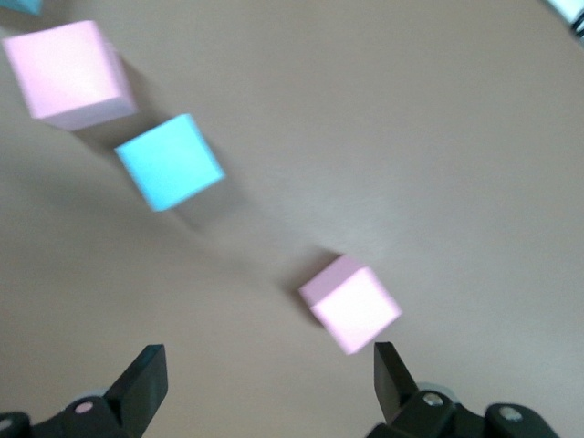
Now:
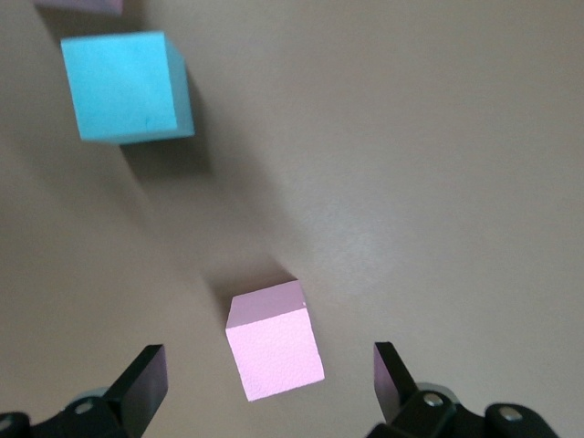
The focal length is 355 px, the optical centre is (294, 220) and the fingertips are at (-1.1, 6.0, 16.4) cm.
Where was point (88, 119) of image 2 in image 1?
[157, 194]
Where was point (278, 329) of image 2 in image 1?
[348, 293]
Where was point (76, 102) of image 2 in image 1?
[143, 186]
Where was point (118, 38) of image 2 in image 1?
[154, 131]
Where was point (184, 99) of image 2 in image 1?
[211, 154]
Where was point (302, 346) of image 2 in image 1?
[375, 295]
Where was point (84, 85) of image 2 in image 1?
[144, 172]
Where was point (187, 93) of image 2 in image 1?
[210, 148]
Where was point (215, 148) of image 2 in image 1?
[243, 180]
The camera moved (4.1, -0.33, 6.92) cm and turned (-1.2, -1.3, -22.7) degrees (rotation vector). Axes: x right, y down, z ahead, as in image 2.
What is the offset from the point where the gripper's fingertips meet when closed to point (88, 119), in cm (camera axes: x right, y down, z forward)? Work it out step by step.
In image 1: (157, 194)
Lens distortion: small
With the camera's turn undone = (157, 194) rotated by (1.2, 1.3, 22.7) degrees = (187, 138)
Parallax in x = 187 - 88 = 99 px
Pixels from centre = 187 - 294 = -107 px
Depth = (focal length × move right - pixels from centre × move ahead) / parallax = (355 × 4.1 - (-107) × 6.92) / 99 = (1455.5 - (-740.44)) / 99 = 2195.94 / 99 = 22.2 cm
Right of the camera = (x - centre x) × depth / focal length = (88 - 294) × 22.2 / 355 = -12.9 cm
Down from the camera = (y - centre y) × depth / focal length = (119 - 220) × 22.2 / 355 = -6.3 cm
Offset = (right, down, depth) - fingertips = (-12.9, -6.3, 22.2) - (-1.1, 6.0, 16.4) = (-11.8, -12.3, 5.8) cm
Would closing now pinch that exact spot? no
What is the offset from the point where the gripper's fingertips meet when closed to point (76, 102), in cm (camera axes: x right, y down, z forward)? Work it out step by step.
In image 1: (143, 186)
Lens distortion: small
With the camera's turn undone = (143, 186) rotated by (1.2, 1.3, 22.7) degrees = (178, 125)
Parallax in x = 178 - 76 = 102 px
Pixels from centre = 178 - 294 = -116 px
Depth = (focal length × move right - pixels from centre × move ahead) / parallax = (355 × 4.1 - (-116) × 6.92) / 102 = (1455.5 - (-802.72)) / 102 = 2258.22 / 102 = 22.1 cm
Right of the camera ≈ -13.7 cm
Down from the camera ≈ -7.5 cm
Offset = (right, down, depth) - fingertips = (-13.7, -7.5, 22.1) - (-1.1, 6.0, 16.4) = (-12.6, -13.5, 5.7) cm
Would closing now pinch that exact spot? no
